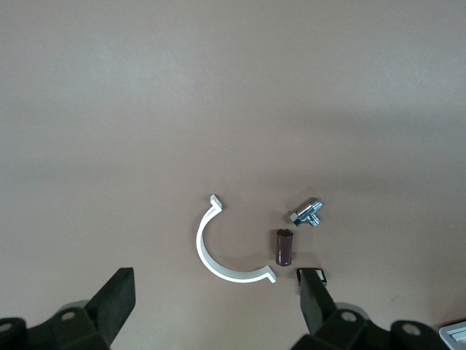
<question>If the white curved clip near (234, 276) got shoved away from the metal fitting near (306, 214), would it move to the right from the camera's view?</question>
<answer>no</answer>
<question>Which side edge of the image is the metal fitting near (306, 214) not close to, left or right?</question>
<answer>left</answer>
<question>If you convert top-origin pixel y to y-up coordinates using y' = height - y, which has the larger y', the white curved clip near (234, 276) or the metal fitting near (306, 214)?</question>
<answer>the metal fitting</answer>
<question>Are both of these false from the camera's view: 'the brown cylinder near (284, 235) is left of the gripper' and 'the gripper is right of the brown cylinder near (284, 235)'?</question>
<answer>yes</answer>
